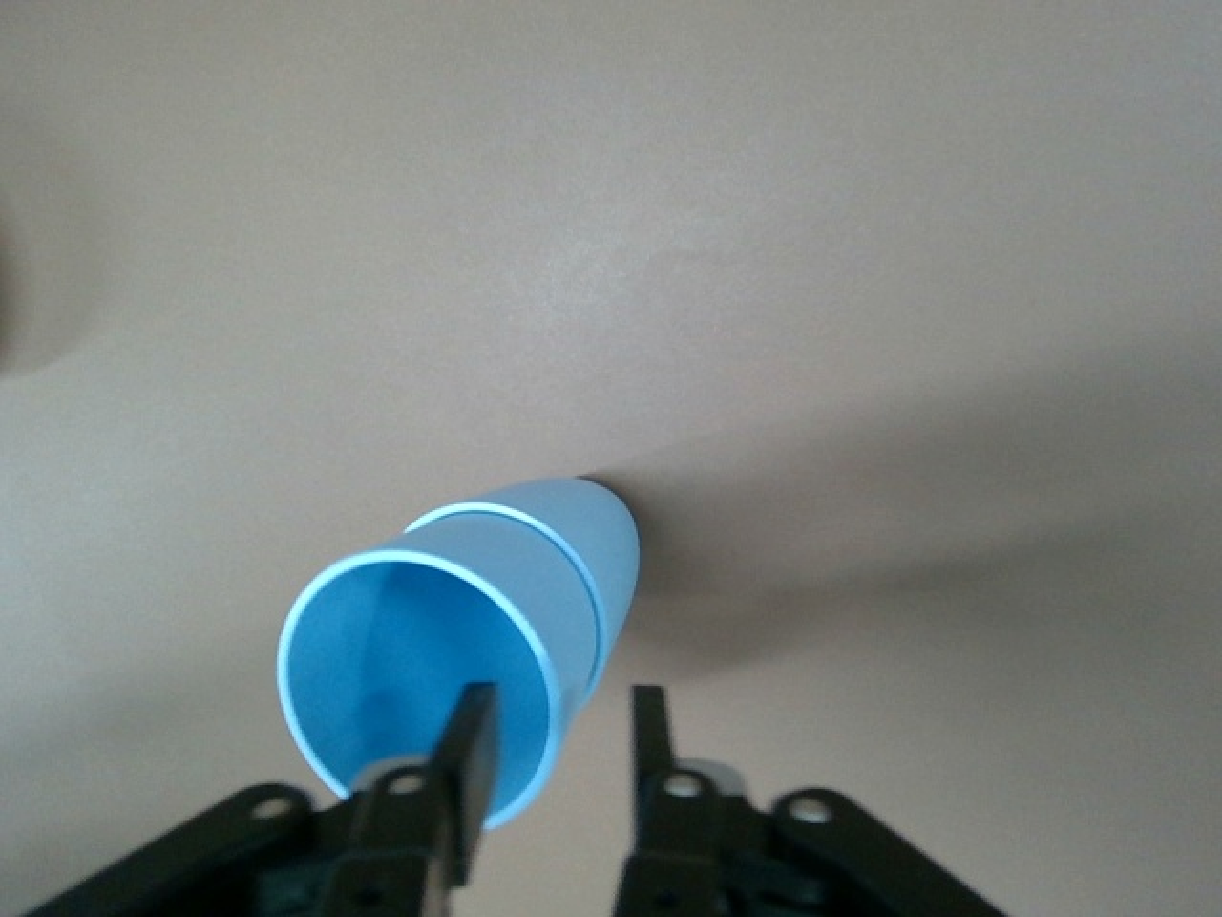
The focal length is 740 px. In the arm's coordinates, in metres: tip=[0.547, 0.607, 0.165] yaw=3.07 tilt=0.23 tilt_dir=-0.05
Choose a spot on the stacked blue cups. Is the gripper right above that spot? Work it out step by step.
Stacked blue cups: at (468, 640)
Spot straight below the gripper: (578, 711)
Offset right in the picture ≈ -0.052 m
Offset up in the picture ≈ -0.007 m (measured parallel to the ground, though from here the point appears above the landing spot)
Picture right, in the arm's axes = (cos(yaw), sin(yaw)) = (cos(3.07), sin(3.07)) = (-0.997, 0.072)
Picture up, in the arm's axes = (-sin(yaw), cos(yaw)) = (-0.072, -0.997)
Move = offset right * picture right + offset up * picture up = -0.052 * (-0.997, 0.072) + (-0.007) * (-0.072, -0.997) = (0.052, 0.003) m
Target = tip + move = (0.547, 0.607) + (0.052, 0.003) = (0.599, 0.610) m
Distance to move = sqrt(0.052^2 + 0.003^2) = 0.052 m
Lined up (within 0.02 m)? 0.052 >= 0.02, so no
